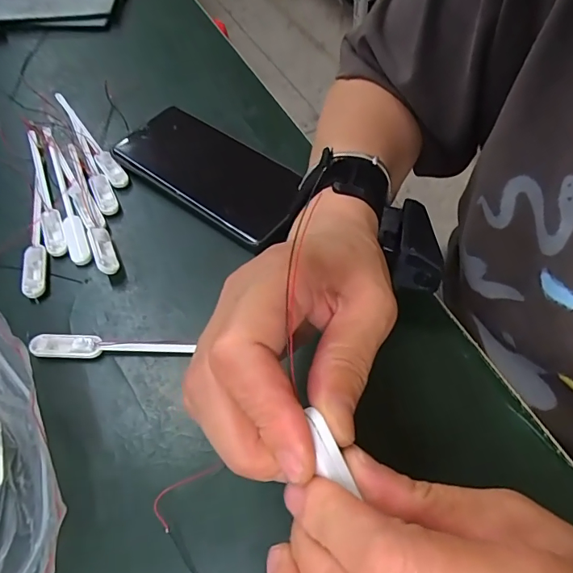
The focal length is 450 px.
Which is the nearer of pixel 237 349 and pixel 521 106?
pixel 237 349

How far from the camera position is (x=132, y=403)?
0.266 meters

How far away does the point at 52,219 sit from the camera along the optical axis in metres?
0.339

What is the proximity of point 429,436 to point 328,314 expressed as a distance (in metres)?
0.130

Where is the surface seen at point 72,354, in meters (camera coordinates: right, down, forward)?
(-0.134, 0.043, 0.282)

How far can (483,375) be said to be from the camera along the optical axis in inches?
10.53

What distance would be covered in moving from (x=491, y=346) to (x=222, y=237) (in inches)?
8.74

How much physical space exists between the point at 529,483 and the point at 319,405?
0.539 feet

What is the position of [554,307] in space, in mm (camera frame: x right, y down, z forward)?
(157, 12, 264)

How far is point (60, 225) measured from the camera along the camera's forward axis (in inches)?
13.34

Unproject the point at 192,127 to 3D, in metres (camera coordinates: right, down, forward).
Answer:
(-0.079, -0.135, 0.380)

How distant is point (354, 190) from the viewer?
0.249 meters

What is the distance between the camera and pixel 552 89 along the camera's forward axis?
0.737 ft

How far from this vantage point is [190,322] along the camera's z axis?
0.966 ft

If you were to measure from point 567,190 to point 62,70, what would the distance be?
1.492 feet

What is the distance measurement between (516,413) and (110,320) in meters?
0.256

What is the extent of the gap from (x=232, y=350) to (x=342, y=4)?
2360mm

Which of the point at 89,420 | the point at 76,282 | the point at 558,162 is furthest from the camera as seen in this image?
the point at 76,282

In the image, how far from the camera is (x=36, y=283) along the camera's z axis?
310 mm

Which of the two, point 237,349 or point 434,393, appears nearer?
point 237,349

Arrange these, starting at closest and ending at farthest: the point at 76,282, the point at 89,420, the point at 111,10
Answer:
1. the point at 89,420
2. the point at 76,282
3. the point at 111,10

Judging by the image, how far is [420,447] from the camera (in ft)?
0.860

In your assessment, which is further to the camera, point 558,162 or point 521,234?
point 521,234
